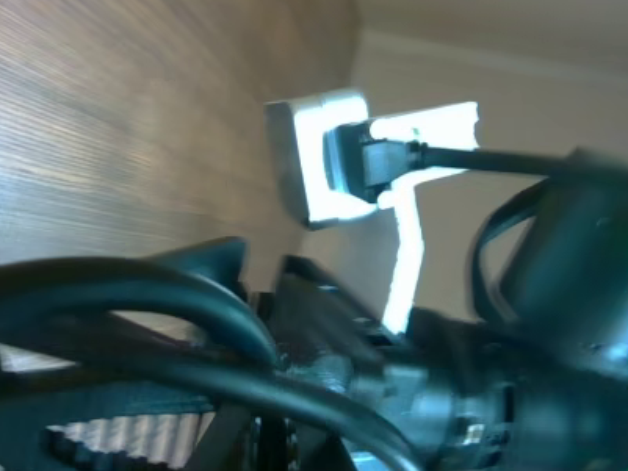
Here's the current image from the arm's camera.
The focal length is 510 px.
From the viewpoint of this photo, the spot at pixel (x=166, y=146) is 418 mm away.
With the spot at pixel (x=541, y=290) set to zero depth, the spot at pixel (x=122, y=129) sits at 177 mm.
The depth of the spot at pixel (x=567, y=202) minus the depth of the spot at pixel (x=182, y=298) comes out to 92 mm.
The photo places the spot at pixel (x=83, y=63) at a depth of 304 mm.
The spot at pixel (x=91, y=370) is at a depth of 112 mm.
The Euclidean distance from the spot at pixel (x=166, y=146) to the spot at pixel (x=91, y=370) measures 332 mm.
